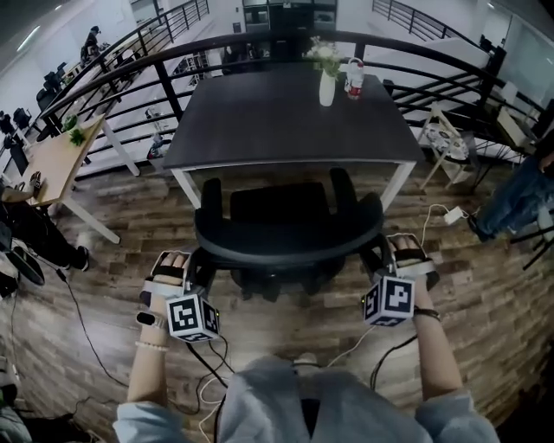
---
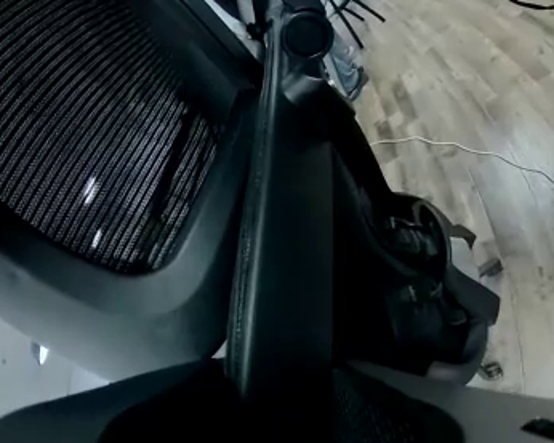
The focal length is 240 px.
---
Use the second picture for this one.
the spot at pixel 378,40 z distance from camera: 174.3 centimetres
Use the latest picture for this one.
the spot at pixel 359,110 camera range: 166.6 centimetres
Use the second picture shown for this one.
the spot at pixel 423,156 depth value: 111.9 centimetres
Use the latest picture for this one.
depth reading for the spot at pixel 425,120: 116.9 centimetres
